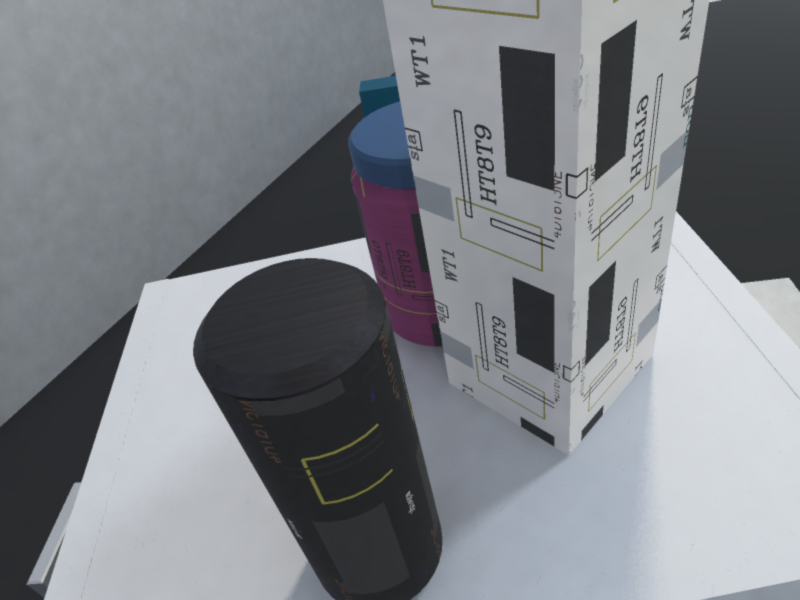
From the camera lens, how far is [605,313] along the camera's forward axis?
229mm

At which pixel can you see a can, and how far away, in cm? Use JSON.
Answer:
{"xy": [326, 422], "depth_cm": 15.1}

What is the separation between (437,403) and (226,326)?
16.0 cm

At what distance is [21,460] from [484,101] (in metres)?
2.566

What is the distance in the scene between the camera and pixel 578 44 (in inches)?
5.85

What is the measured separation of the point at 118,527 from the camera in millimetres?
275

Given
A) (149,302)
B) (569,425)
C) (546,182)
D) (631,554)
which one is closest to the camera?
(546,182)

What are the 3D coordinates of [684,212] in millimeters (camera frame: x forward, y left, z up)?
(2652, -1256, 386)

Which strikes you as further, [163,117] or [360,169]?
[163,117]

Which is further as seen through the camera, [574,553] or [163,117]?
[163,117]

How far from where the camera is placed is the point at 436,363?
0.318m

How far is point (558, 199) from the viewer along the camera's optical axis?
0.598 feet

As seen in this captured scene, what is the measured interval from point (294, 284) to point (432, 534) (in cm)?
11.3

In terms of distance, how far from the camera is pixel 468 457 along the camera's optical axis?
0.272 m

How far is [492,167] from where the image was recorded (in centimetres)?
19.5

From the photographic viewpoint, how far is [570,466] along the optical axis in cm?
26.0

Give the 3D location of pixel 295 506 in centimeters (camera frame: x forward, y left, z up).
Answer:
(17.8, 3.1, -6.1)

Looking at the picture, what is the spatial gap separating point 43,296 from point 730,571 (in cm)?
270.0
